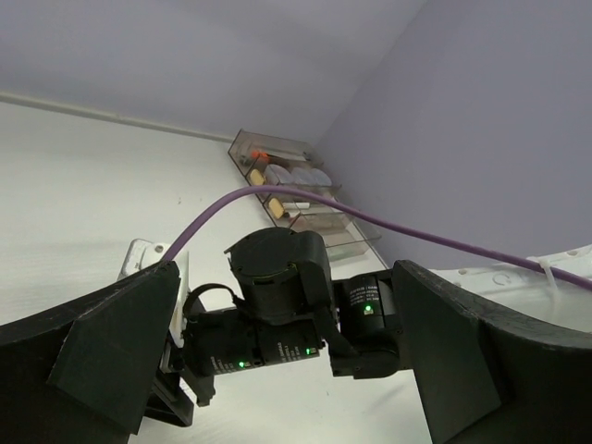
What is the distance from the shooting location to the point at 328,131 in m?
1.014

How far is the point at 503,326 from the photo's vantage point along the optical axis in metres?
0.077

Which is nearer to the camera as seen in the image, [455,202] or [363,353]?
[363,353]

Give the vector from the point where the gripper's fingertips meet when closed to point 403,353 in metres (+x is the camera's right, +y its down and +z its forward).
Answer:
(0.088, 0.083, 0.132)

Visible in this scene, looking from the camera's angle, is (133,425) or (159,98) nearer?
(133,425)

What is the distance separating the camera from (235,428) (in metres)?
0.396

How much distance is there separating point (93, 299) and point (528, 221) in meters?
0.786

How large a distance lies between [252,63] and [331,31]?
0.612 ft

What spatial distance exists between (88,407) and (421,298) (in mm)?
98

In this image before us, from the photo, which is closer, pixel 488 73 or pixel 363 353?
pixel 363 353

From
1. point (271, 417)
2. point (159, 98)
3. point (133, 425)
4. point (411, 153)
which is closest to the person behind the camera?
point (133, 425)

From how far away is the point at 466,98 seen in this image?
769 millimetres

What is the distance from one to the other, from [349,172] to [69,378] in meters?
0.929

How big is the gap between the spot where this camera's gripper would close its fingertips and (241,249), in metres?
0.131

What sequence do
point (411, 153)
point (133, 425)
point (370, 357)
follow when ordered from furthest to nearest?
point (411, 153) → point (370, 357) → point (133, 425)

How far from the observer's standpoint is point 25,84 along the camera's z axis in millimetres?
550

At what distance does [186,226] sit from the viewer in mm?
553

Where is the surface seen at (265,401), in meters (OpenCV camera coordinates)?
(-0.040, 0.213, 0.439)

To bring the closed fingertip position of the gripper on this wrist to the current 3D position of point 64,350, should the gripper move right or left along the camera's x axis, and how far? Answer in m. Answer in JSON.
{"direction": "left", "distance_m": 0.046}

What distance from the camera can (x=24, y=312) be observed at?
353 millimetres

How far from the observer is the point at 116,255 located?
0.455m

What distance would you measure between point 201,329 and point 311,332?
0.093 m

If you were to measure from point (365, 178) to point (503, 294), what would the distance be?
0.686 metres

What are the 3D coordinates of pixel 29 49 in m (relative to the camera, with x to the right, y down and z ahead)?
(-0.389, -0.257, 0.518)

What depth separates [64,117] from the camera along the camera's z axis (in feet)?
1.858

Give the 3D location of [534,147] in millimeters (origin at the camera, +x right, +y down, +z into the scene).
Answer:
(454, -153, 689)

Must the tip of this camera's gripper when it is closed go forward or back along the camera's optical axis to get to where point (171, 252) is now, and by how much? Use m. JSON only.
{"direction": "forward", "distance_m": 0.115}
